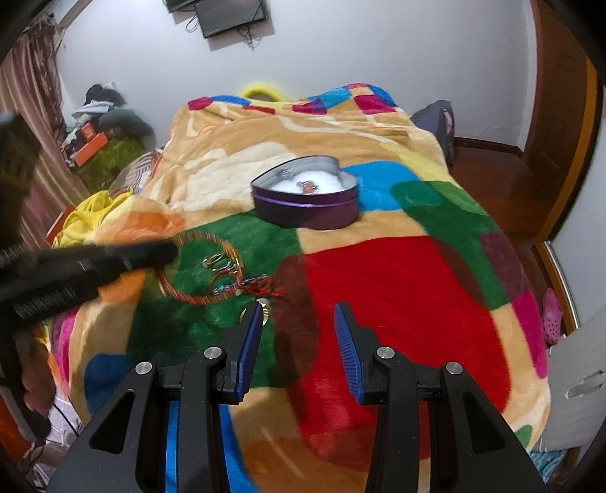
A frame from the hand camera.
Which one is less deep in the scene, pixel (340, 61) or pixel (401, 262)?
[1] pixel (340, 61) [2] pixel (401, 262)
2
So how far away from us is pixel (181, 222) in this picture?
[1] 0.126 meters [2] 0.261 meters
2
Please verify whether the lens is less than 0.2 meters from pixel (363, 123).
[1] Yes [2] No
2
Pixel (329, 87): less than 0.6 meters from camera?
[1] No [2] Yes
1
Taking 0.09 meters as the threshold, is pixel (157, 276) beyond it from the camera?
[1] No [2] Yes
2
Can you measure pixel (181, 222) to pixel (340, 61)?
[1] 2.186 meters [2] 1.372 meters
2
